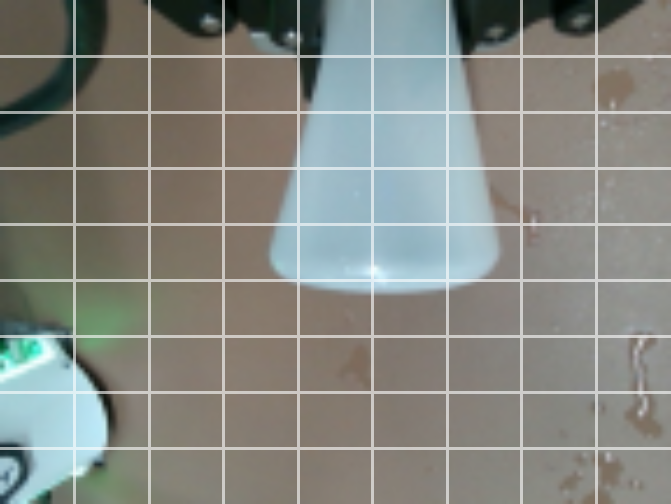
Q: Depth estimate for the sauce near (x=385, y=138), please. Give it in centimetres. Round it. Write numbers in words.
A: eleven centimetres
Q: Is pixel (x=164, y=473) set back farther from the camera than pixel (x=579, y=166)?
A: yes
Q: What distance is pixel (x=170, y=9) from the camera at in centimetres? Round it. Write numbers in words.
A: ten centimetres
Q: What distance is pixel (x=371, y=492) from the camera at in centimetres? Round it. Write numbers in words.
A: forty-one centimetres
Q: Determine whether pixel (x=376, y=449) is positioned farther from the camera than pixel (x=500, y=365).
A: yes
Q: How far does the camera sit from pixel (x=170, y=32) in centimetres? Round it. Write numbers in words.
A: thirty-seven centimetres
